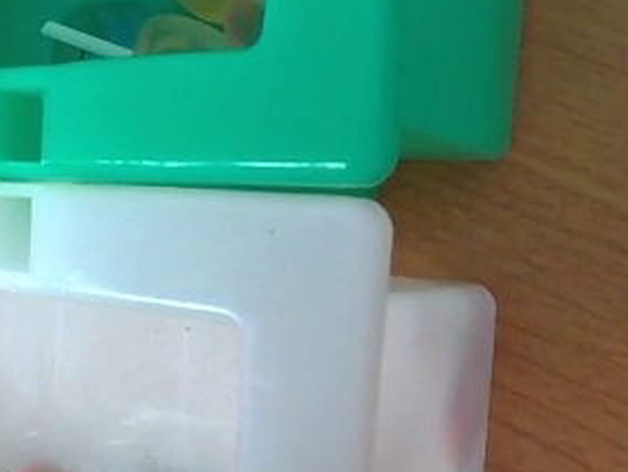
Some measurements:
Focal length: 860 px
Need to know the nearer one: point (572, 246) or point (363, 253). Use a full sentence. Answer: Between point (572, 246) and point (363, 253), the one that comes first in depth is point (363, 253).
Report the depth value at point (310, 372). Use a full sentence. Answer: The distance from the camera to point (310, 372) is 7.0 cm.
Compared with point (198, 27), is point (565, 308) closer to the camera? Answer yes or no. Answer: yes
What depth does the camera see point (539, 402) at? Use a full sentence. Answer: The distance from the camera to point (539, 402) is 13.1 cm.
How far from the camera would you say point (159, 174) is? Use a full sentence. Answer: The depth of point (159, 174) is 7.6 cm.
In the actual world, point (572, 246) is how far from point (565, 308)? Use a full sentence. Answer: The distance of point (572, 246) from point (565, 308) is about 0.9 cm.
